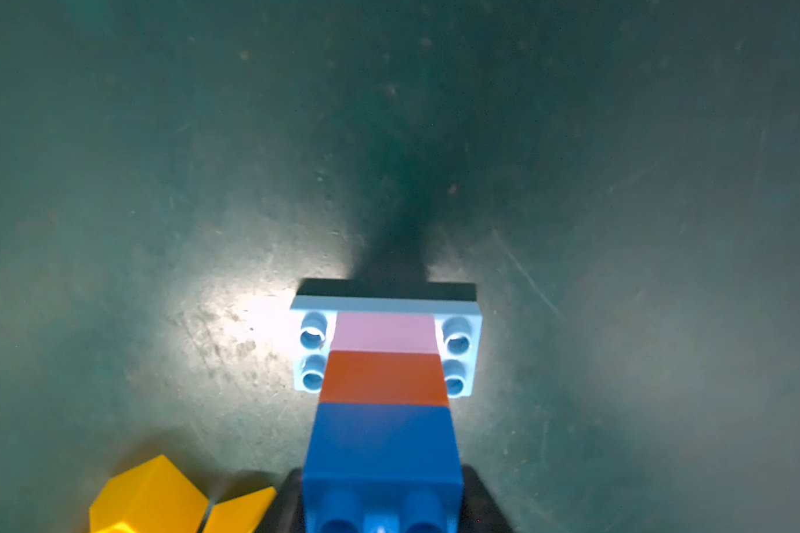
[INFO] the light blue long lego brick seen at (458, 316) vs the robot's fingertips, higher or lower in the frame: Higher.
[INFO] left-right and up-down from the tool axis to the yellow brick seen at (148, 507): 0.088 metres left, then 0.059 metres down.
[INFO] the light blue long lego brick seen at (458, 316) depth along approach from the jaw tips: 0.045 metres.
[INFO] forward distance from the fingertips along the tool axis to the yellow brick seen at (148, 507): 0.036 metres.
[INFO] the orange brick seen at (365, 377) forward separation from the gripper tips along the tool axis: 0.017 metres.
